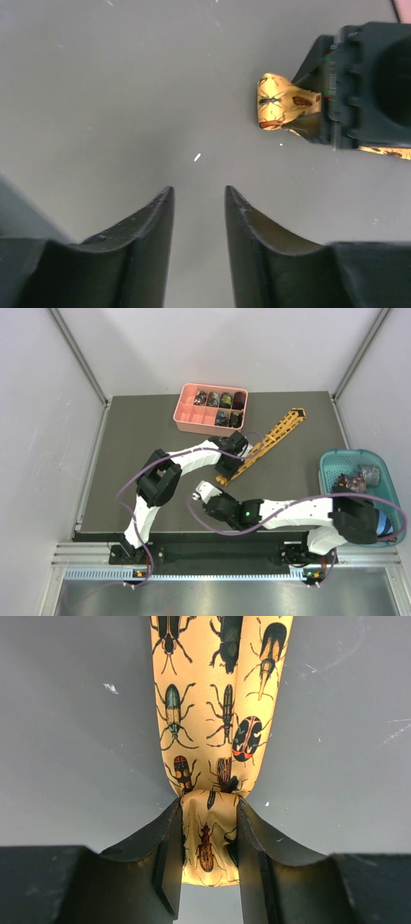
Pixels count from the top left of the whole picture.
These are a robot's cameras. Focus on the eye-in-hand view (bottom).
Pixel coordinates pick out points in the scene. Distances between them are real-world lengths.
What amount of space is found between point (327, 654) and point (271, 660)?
1.17 inches

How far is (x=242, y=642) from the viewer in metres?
0.096

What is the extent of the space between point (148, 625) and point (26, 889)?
10.3 cm

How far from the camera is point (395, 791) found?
150 mm

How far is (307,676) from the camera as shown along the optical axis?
0.114 m

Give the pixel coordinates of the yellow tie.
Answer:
(218,712)

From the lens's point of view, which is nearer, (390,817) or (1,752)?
(1,752)

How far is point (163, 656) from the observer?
99 mm

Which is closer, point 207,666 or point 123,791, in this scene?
point 207,666

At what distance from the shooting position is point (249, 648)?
0.318 ft

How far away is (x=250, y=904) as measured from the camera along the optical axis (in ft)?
0.288

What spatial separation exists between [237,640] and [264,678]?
0.059ft

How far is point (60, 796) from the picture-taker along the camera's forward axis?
149 millimetres

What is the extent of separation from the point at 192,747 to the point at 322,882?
0.297 ft

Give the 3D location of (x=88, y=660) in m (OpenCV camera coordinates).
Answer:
(-0.053, -0.048, 0.109)

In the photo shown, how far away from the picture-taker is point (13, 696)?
117 millimetres

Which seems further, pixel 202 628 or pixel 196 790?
pixel 196 790

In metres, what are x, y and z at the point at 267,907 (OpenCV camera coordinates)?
(0.015, 0.035, 0.064)
